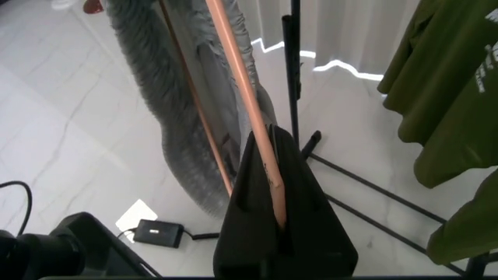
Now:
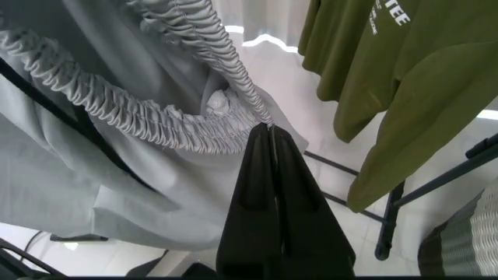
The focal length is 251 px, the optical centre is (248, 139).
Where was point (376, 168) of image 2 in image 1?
[470, 226]
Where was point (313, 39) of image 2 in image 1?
[400, 81]
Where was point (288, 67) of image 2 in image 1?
[359, 95]
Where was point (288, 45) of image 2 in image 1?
[360, 71]
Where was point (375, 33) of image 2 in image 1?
[482, 91]
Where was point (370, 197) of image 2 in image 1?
[460, 254]
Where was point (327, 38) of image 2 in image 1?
[417, 83]
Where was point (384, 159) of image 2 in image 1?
[483, 221]
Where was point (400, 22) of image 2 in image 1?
out of view
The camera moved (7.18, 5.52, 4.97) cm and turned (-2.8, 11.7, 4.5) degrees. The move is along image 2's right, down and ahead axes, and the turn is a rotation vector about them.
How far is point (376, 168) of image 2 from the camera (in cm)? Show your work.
In image 1: (470, 226)
Lens distortion: too large to triangulate
Depth ~ 51.6 cm
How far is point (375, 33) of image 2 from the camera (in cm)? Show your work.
In image 1: (482, 91)
Lens distortion: too large to triangulate
Depth ~ 42.5 cm
